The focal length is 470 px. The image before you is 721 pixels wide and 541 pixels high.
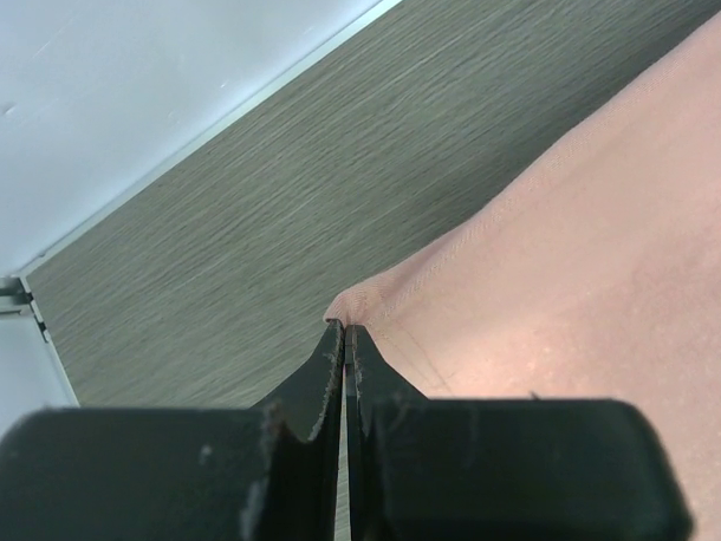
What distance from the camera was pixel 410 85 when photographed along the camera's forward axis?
293 millimetres

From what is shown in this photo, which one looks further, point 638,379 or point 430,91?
point 430,91

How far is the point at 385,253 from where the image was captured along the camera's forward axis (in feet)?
0.979

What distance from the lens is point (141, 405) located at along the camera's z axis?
0.354 metres

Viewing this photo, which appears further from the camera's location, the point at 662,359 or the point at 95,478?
the point at 662,359

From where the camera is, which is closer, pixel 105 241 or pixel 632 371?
pixel 632 371

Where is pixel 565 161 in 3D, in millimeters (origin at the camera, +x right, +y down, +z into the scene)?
(104, -55, 234)

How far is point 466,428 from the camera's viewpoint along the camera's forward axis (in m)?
0.033

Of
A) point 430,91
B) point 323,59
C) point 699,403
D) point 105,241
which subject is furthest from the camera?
point 105,241

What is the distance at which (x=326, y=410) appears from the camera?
0.080 metres

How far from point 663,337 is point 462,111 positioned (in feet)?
0.553

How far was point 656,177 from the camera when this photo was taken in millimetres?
232

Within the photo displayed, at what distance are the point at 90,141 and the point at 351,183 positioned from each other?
0.172 metres

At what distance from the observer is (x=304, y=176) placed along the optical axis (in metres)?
0.314

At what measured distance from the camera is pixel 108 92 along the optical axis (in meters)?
0.270

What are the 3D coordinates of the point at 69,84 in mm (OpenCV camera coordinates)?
(-159, -101, 250)

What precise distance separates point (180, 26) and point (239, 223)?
0.127 m

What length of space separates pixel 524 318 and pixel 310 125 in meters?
0.184

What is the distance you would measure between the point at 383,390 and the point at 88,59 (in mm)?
250

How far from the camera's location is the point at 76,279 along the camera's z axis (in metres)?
0.371

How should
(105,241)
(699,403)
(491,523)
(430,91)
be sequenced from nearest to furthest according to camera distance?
(491,523), (699,403), (430,91), (105,241)

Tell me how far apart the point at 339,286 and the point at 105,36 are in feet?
0.620

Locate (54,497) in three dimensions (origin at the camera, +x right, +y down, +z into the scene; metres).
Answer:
(-0.020, 0.015, 0.029)
